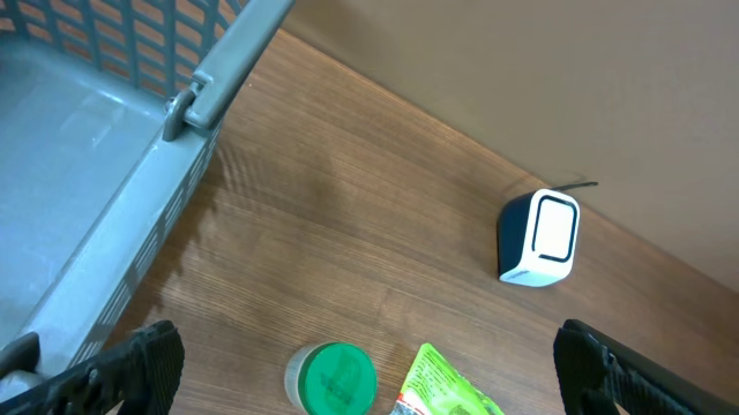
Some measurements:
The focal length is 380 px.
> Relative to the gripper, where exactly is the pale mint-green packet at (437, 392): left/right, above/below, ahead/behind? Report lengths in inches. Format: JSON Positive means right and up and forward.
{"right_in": 3.0, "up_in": -11.6, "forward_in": 8.3}
